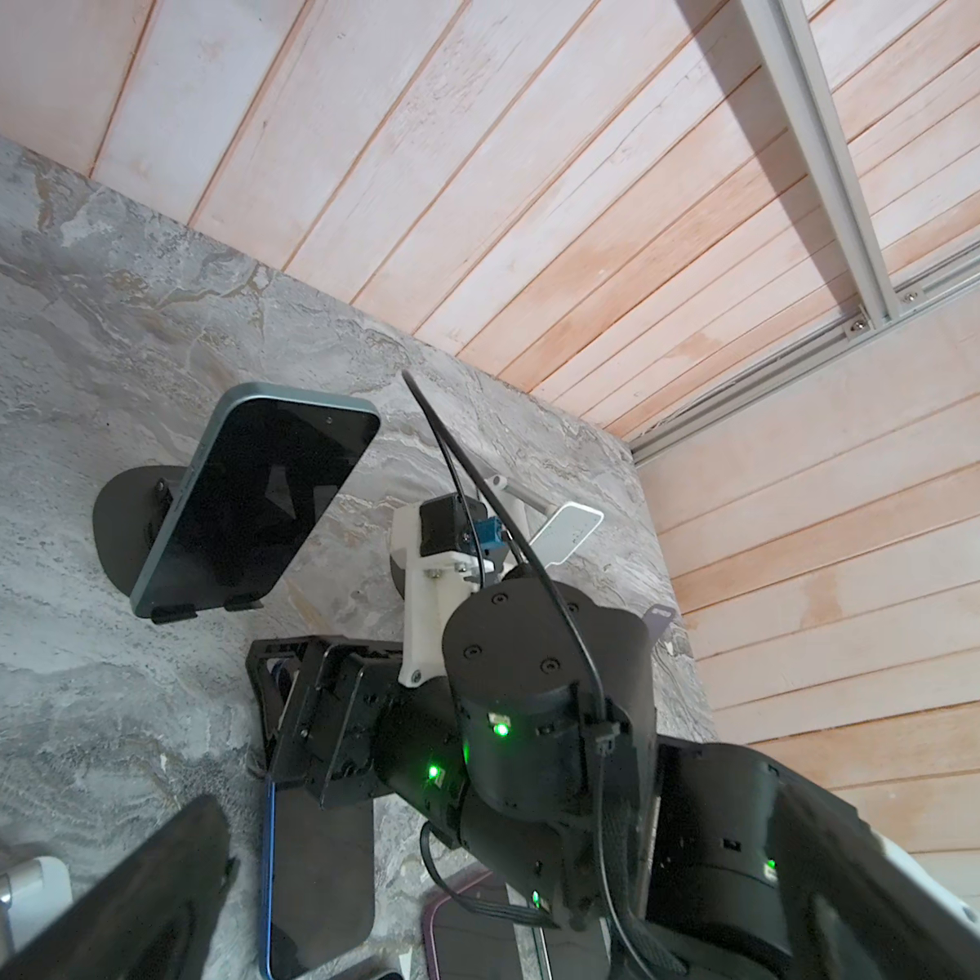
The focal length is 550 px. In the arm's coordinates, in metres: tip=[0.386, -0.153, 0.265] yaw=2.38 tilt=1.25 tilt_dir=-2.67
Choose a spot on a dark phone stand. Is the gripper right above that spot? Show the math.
Dark phone stand: at (134, 501)
Spot straight below the gripper: (82, 904)
Gap right in the image: about -0.045 m, ignoring height (the point only appears right of the landing spot because of the viewpoint)
Gap up in the image: about 0.176 m
Image right, in the arm's axes = (cos(yaw), sin(yaw)) = (cos(2.38), sin(2.38)) = (-0.724, 0.690)
Image up, in the arm's axes = (-sin(yaw), cos(yaw)) = (-0.690, -0.724)
Move = gap right * image right + gap up * image up = -0.045 * (-0.724, 0.690) + 0.176 * (-0.690, -0.724) = (-0.089, -0.158) m
Goal = tip + move = (0.386, -0.153) + (-0.089, -0.158) = (0.297, -0.311) m
Distance to move = sqrt((-0.089)^2 + (-0.158)^2) = 0.181 m
Lined up (within 0.02 m)? 0.181 >= 0.02, so no
